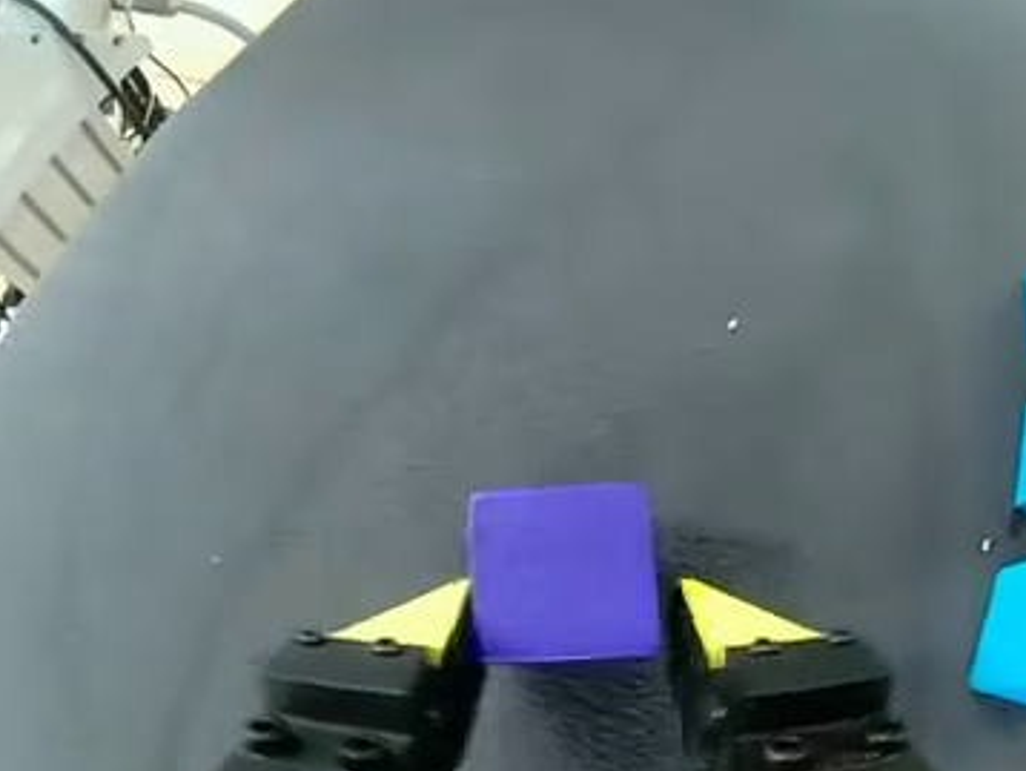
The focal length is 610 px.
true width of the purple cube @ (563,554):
2.8 cm
